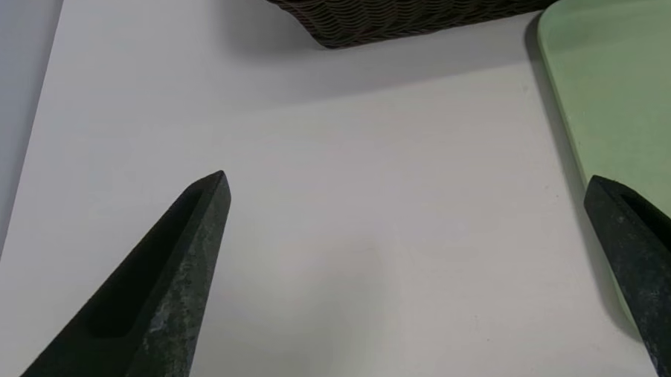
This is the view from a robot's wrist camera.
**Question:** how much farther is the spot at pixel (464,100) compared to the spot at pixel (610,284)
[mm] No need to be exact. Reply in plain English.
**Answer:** Approximately 82 mm.

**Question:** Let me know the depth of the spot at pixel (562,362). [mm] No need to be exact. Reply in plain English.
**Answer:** Its depth is about 263 mm.

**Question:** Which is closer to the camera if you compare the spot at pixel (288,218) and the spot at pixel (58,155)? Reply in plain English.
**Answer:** I'd say the spot at pixel (288,218).

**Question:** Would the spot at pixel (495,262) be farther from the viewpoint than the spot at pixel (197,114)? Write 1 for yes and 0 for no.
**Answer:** 0

